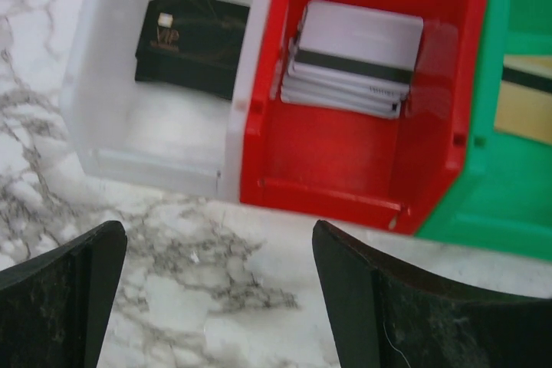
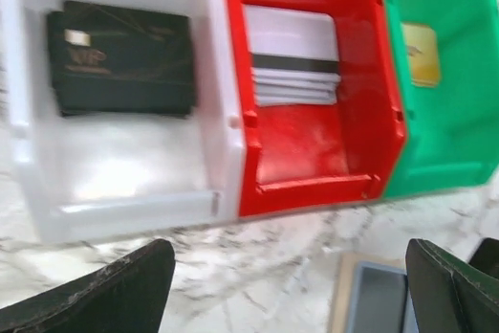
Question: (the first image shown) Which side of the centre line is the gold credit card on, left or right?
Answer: Right.

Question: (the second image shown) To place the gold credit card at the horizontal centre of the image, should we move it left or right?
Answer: Left.

